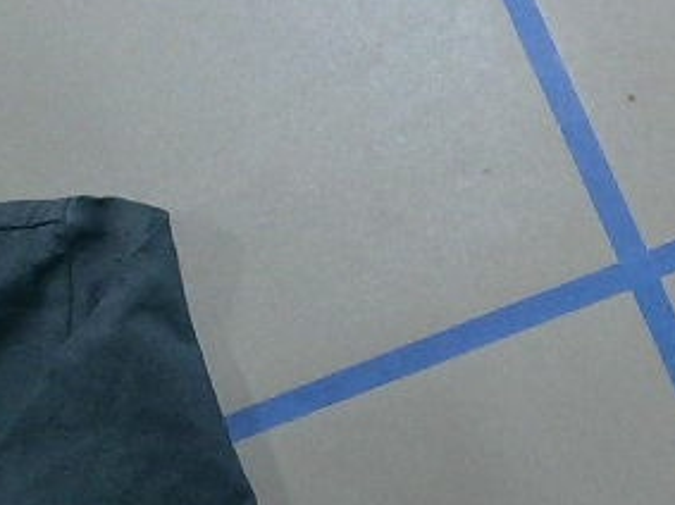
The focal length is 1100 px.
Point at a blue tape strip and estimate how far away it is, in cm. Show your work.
Position in the image: (592, 289)
Edges: (230, 429), (624, 276)
Span in pixels = sqrt((624 - 230)**2 + (429 - 276)**2) = 423 px
Real span ~ 13.5 cm
Depth = focal length * real span / span in pixels = 1100 * 13.5 / 423 = 35.1 cm
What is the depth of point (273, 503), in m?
0.351
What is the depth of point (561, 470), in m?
0.343
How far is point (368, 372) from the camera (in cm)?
35.6
